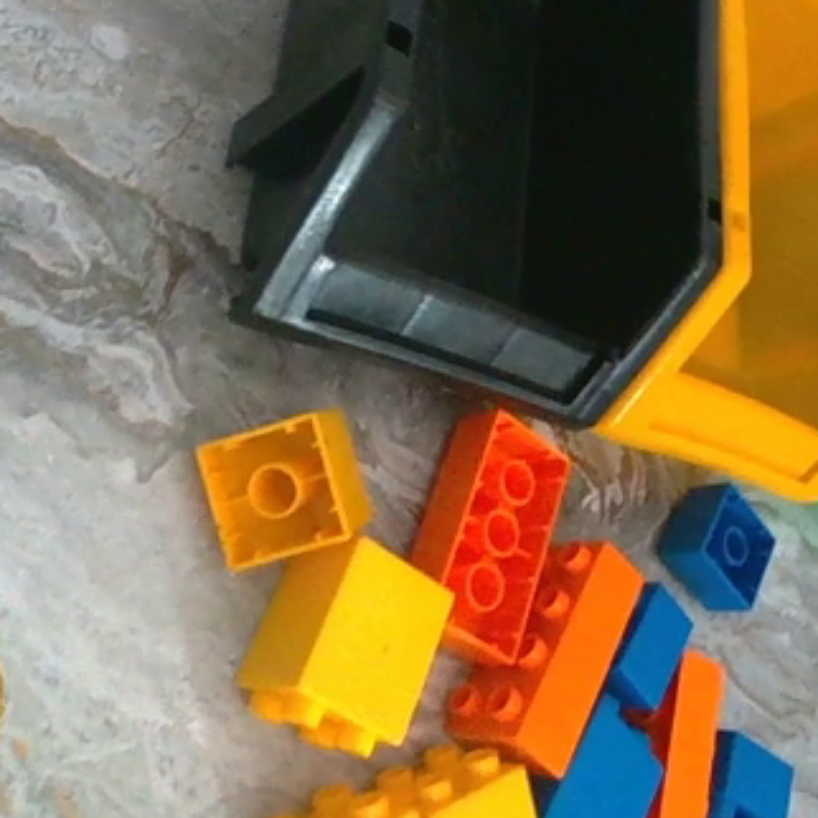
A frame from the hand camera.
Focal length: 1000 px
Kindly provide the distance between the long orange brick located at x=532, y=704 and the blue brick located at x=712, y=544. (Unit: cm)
11.1 cm

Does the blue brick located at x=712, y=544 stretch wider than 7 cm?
no

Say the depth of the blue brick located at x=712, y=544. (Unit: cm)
34.4 cm

